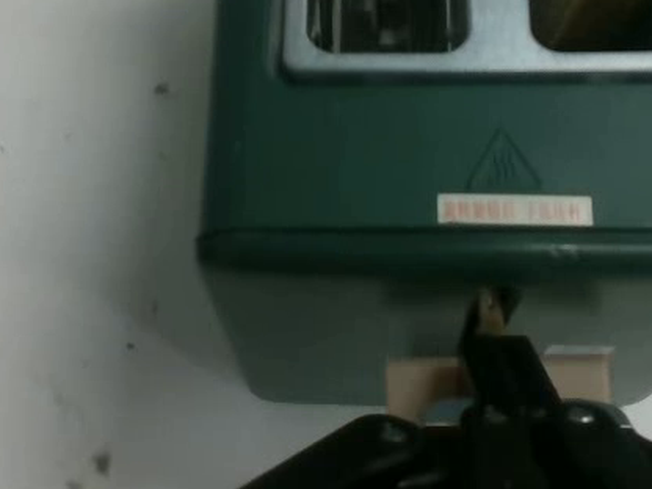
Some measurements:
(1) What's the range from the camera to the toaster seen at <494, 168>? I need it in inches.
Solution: 7.5 in
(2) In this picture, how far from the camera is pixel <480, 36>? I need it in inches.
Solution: 7.8 in
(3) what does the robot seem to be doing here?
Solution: it seems to be reaching for the front of the toaster, maybe to work its lever.
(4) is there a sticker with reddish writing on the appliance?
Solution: yes, there is
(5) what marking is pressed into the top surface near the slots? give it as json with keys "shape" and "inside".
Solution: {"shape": "triangle", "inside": "wavy lines"}
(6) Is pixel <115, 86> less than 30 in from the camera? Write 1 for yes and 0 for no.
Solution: 1
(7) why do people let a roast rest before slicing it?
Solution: resting helps the meat hold on to its juices so it stays moist when you cut it.
